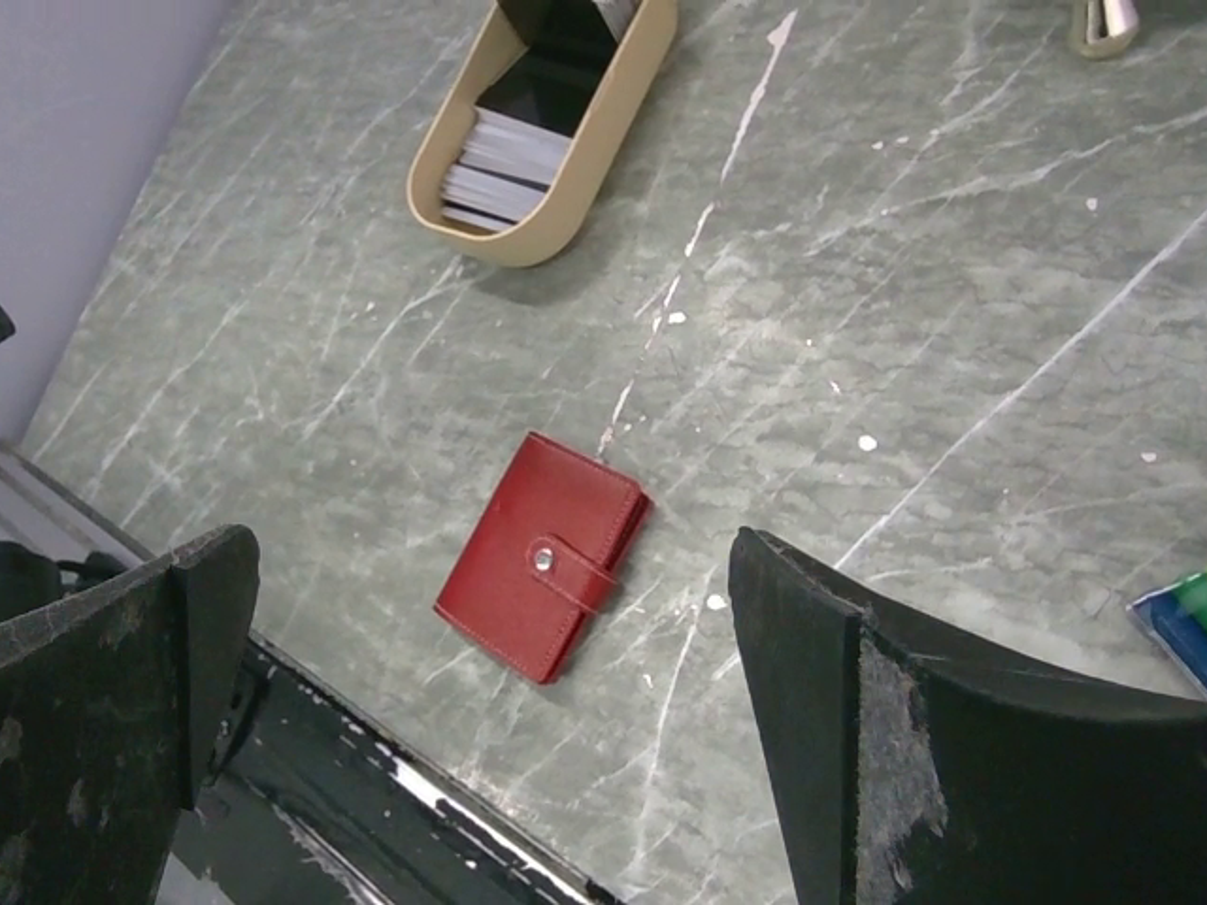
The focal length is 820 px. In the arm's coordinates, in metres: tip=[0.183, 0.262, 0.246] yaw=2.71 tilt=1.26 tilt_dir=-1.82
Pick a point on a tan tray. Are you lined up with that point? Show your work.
Tan tray: pixel (532, 240)
Spot straight below the gripper: (784, 657)
Gap right in the picture ≈ -0.101 m
Gap up in the picture ≈ 0.217 m
Picture right, in the arm's axes = (cos(yaw), sin(yaw)) = (cos(2.71), sin(2.71)) = (-0.908, 0.418)
Picture up, in the arm's axes = (-sin(yaw), cos(yaw)) = (-0.418, -0.908)
Move = gap right × picture right + gap up × picture up = -0.101 × (-0.908, 0.418) + 0.217 × (-0.418, -0.908) = (0.001, -0.239) m
New position = tip + move = (0.183, 0.262) + (0.001, -0.239) = (0.184, 0.023) m
Distance to move = √(0.001² + (-0.239)²) = 0.239 m
Lined up (within 0.02 m)? 0.239 ≥ 0.02, so no
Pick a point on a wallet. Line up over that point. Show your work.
Wallet: pixel (532, 579)
Spot straight below the gripper: (784, 657)
Gap right in the picture ≈ -0.111 m
Gap up in the picture ≈ 0.041 m
Picture right, in the arm's axes = (cos(yaw), sin(yaw)) = (cos(2.71), sin(2.71)) = (-0.908, 0.418)
Picture up, in the arm's axes = (-sin(yaw), cos(yaw)) = (-0.418, -0.908)
Move = gap right × picture right + gap up × picture up = -0.111 × (-0.908, 0.418) + 0.041 × (-0.418, -0.908) = (0.084, -0.084) m
New position = tip + move = (0.183, 0.262) + (0.084, -0.084) = (0.267, 0.178) m
Distance to move = √(0.084² + (-0.084)²) = 0.119 m
Lined up before moving (within 0.02 m)? 0.119 ≥ 0.02, so no
